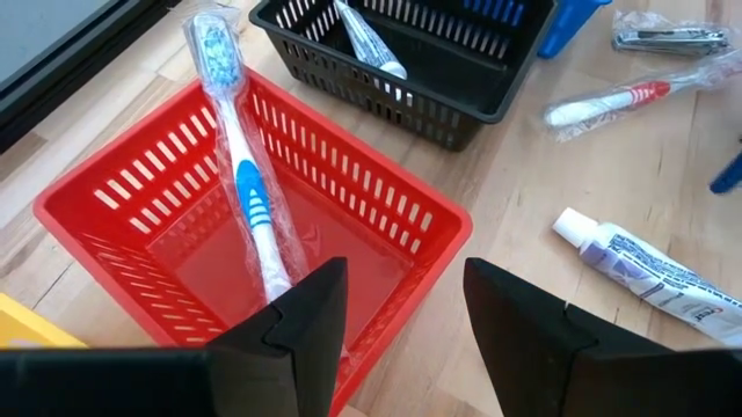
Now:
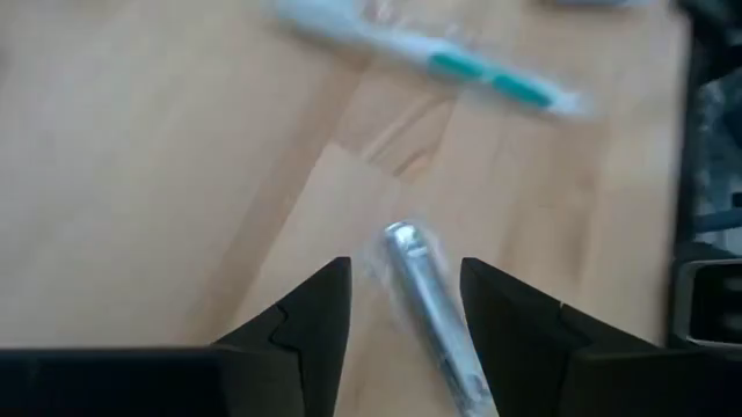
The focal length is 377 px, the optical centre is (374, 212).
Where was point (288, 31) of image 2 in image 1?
out of view
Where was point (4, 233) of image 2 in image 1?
out of view
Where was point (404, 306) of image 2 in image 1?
out of view
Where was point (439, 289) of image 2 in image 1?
out of view
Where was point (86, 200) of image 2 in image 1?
out of view
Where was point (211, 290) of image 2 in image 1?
out of view
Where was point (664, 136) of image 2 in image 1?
out of view
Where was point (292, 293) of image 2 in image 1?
on the gripper
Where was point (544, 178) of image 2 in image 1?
out of view
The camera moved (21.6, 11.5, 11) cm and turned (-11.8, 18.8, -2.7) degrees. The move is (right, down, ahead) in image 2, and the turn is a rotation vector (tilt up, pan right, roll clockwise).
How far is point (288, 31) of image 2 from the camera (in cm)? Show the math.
In image 1: out of view, so can't triangulate
Estimated depth ≈ 16.3 cm
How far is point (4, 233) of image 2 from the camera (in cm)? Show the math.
In image 1: out of view, so can't triangulate
Estimated depth ≈ 11.3 cm
